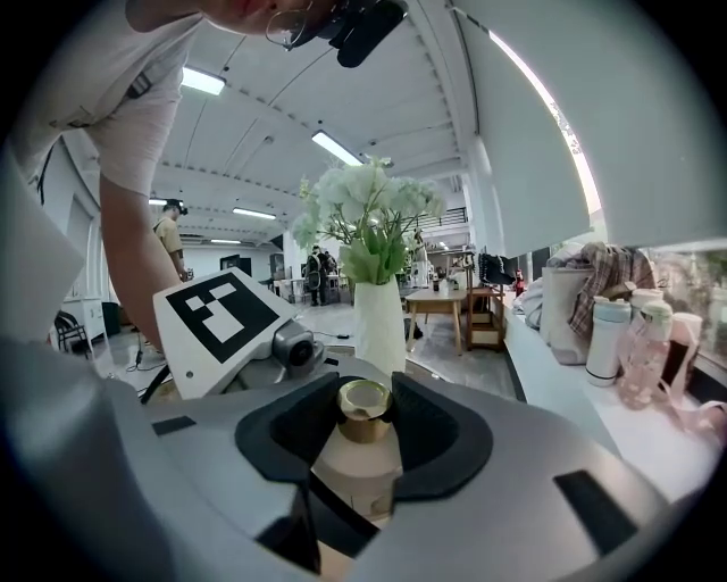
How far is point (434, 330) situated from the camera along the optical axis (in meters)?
1.769

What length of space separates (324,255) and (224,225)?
3797mm

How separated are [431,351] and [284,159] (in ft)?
11.764

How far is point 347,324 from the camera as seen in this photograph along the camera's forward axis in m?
2.506

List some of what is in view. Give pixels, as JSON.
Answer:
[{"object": "container", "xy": [356, 479]}]

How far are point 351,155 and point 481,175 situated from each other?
71.88 inches

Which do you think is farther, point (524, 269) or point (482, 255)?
point (524, 269)

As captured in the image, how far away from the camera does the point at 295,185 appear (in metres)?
3.373

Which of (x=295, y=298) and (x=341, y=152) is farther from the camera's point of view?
(x=295, y=298)

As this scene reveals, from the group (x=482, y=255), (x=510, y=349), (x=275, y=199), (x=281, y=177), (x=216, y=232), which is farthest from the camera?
(x=216, y=232)

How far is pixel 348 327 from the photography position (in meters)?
2.365

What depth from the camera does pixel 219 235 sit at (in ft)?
16.023

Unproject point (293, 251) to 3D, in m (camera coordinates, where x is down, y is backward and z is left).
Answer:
(-1.199, -5.103, 2.249)

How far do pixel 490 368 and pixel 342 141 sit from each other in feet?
10.960

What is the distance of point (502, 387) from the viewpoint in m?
0.723

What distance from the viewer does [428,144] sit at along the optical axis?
7.567 feet

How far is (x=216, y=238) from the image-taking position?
4.874 m

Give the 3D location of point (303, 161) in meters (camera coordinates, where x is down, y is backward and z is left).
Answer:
(-2.329, -2.607, 1.117)
